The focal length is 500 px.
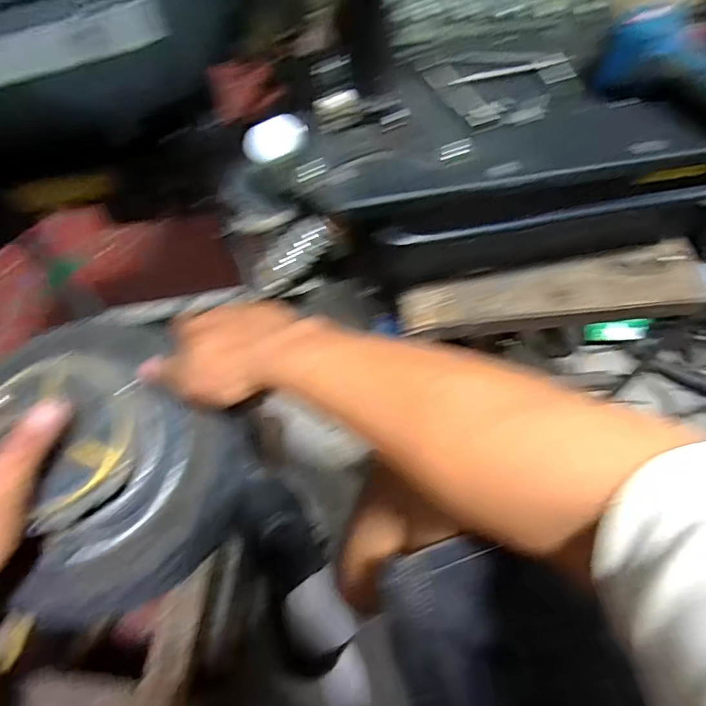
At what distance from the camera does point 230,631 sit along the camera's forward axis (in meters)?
0.67

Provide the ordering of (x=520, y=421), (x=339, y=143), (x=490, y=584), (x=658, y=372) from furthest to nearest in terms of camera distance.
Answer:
(x=658, y=372)
(x=339, y=143)
(x=490, y=584)
(x=520, y=421)

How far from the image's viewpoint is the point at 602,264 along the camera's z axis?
1.926ft

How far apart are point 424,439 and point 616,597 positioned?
106mm

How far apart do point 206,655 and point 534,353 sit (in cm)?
72.1

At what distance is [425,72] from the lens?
0.48 meters

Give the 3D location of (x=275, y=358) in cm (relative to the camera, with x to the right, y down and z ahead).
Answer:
(-5.5, 0.4, 35.4)

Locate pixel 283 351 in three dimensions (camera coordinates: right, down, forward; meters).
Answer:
(-0.049, -0.001, 0.352)

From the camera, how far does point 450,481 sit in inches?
10.14

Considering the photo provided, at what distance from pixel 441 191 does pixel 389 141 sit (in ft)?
0.22

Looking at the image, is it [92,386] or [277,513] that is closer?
[92,386]

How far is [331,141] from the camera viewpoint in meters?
0.43

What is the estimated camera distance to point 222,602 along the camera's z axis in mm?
674

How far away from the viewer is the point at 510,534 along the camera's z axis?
24.8cm

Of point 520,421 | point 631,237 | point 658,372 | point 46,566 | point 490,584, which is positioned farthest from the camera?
point 658,372

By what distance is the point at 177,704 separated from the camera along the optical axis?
1.326 feet

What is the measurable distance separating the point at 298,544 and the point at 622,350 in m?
0.68

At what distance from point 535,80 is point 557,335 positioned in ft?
1.88

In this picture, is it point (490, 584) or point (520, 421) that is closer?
point (520, 421)

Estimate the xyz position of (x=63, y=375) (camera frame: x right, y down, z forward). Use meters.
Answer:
(-0.219, 0.017, 0.377)

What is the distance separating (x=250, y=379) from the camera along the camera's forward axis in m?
0.36

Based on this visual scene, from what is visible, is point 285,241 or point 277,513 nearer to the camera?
point 285,241

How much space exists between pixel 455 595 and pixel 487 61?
48.5cm
